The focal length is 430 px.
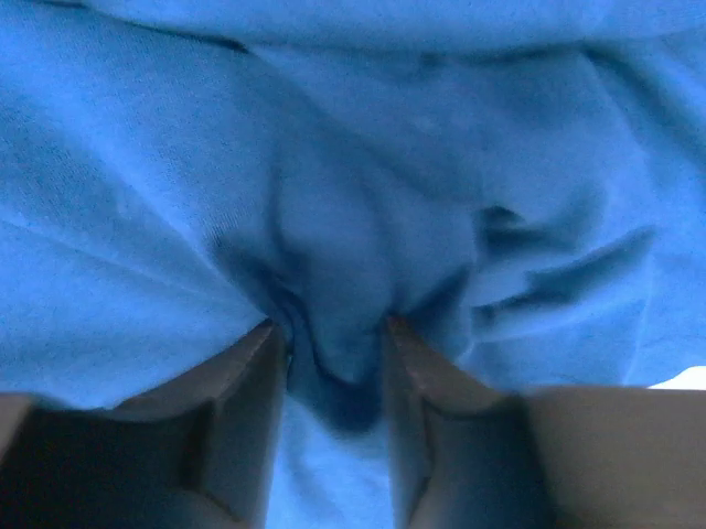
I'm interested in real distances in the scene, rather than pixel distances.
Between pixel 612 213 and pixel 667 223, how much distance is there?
2.5 centimetres

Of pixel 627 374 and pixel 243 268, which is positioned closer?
pixel 243 268

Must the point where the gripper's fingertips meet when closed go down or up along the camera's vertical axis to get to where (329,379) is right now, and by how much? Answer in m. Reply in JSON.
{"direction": "down", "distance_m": 0.019}

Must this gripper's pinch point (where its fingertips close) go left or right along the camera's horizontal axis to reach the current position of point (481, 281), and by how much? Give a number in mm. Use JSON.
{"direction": "right", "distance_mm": 47}

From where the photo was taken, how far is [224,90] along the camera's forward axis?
0.361 ft

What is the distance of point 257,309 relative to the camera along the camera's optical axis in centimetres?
13.2

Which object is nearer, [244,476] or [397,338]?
[244,476]

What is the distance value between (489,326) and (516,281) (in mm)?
18

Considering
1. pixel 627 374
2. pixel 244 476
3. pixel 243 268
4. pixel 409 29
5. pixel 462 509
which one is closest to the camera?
pixel 462 509

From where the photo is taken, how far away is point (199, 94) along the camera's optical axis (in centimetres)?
10.9

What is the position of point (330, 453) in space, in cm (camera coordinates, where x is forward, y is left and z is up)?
(15.4, 0.7, -6.5)

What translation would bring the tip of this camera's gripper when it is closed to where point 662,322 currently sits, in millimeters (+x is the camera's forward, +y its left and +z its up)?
(1, -116, -1)

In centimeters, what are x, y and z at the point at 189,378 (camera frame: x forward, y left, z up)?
(8.7, 3.2, -2.2)

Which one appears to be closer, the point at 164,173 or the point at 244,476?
the point at 244,476

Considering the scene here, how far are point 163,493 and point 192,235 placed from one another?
76 mm

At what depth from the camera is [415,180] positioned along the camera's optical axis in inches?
4.79

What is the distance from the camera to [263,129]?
11.4cm

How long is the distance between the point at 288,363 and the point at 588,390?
110 mm

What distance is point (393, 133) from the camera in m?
0.116

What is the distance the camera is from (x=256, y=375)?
0.309 feet

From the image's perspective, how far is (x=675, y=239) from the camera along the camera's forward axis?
0.138m

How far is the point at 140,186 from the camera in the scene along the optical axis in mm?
116

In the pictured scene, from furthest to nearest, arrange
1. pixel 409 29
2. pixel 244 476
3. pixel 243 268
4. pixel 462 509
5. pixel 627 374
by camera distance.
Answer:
pixel 627 374
pixel 243 268
pixel 409 29
pixel 244 476
pixel 462 509

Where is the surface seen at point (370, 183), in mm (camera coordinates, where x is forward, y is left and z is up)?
(123, -6, 25)

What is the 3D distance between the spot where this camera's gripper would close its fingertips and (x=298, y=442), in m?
0.045

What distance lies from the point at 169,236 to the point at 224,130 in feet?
0.114

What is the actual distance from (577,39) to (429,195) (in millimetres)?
54
